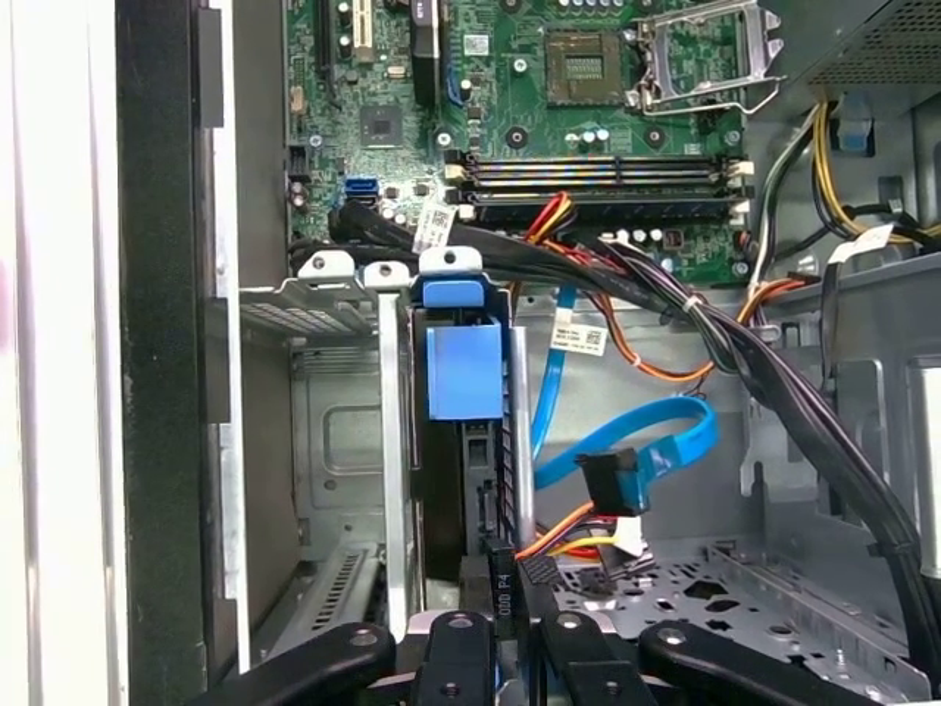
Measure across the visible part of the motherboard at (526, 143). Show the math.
Real size ~ 24.0 cm
Endpoints: (288, 143), (740, 143)
Apparent size = 740 - 288 = 452 px
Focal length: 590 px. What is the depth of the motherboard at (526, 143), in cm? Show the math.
Distance = focal length * real size / apparent size = 590 * 24.0 / 452 = 31.3 cm
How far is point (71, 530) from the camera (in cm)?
30.8
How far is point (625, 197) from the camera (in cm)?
29.5
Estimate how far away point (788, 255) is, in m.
0.321
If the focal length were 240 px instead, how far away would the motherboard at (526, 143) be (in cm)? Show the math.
Distance = focal length * real size / apparent size = 240 * 24.0 / 452 = 12.7 cm
